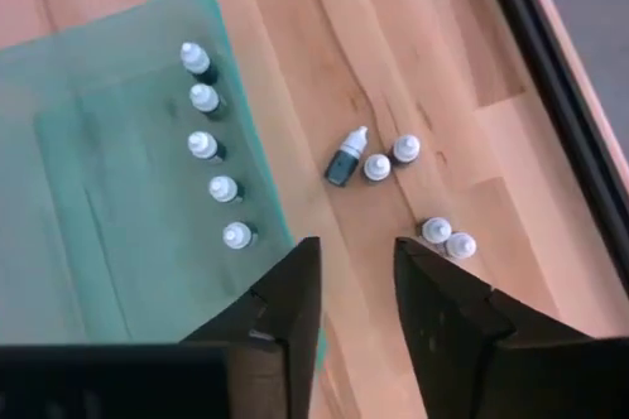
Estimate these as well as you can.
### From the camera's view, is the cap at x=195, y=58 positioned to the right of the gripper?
No.

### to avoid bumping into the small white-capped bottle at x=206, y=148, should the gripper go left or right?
Right.

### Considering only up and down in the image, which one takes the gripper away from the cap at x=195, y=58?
Down.

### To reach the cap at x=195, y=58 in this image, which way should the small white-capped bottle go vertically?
Up.

